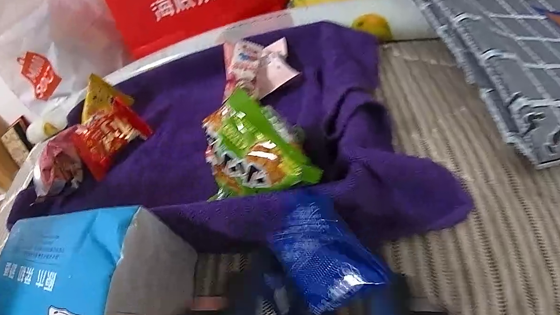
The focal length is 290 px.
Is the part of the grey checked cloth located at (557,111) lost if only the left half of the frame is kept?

yes

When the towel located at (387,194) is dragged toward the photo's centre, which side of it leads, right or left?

left

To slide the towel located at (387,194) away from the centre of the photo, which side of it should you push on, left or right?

left

